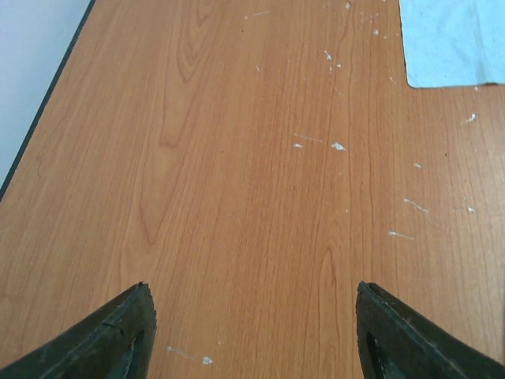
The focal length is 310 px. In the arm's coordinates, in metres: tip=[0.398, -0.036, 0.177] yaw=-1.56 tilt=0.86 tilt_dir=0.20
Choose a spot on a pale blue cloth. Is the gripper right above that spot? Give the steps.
Pale blue cloth: at (453, 37)
Where the gripper would land: (301, 316)
Error right in the picture ~ 0.173 m
Error up in the picture ~ 0.264 m
Picture right, in the arm's axes = (cos(yaw), sin(yaw)) = (cos(-1.56), sin(-1.56)) = (0.011, -1.000)
Picture up, in the arm's axes = (-sin(yaw), cos(yaw)) = (1.000, 0.011)
Move = error right * picture right + error up * picture up = 0.173 * (0.011, -1.000) + 0.264 * (1.000, 0.011) = (0.266, -0.170) m
New position = tip + move = (0.398, -0.036) + (0.266, -0.170) = (0.664, -0.206) m
Distance to move = sqrt(0.266**2 + (-0.170)**2) = 0.316 m
Lined up (within 0.02 m)? 0.316 >= 0.02, so no
